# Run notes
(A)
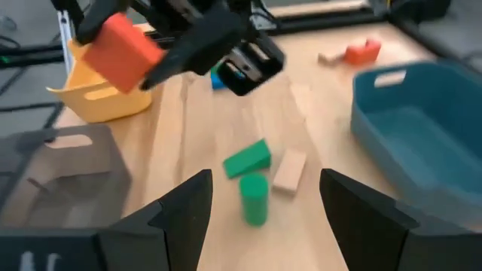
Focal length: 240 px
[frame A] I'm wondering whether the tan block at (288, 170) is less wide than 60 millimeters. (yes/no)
yes
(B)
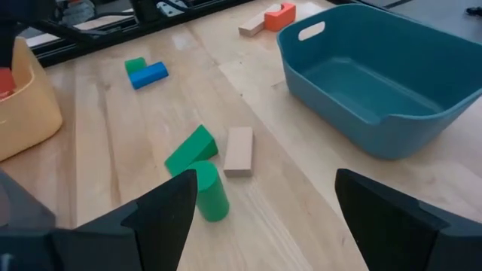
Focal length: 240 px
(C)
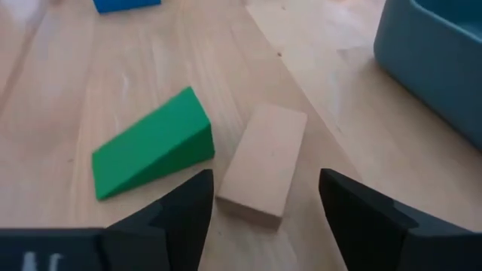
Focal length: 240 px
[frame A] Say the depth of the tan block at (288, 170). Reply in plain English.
Somewhere near 299 millimeters.
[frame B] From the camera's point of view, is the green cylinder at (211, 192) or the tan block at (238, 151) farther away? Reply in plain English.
The tan block lies farther out.
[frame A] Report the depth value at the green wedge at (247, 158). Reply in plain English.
I'd say 315 millimeters.
